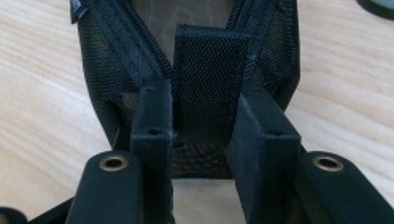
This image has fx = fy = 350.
[request] what's the real distance the spot at pixel (184, 33) to the spot at pixel (67, 127)
Roughly is fine.
[reply] ~11cm
[request] what's the real distance the spot at pixel (46, 64) to the spot at pixel (221, 81)
Roughly is fine.
[reply] ~14cm
[request] what's the real distance the spot at pixel (10, 92) to the spot at pixel (378, 48)
Roughly is fine.
[reply] ~21cm
[request] If I'm looking through this camera, how far away is the spot at pixel (378, 48)? Roughly is fine.
[reply] ~21cm
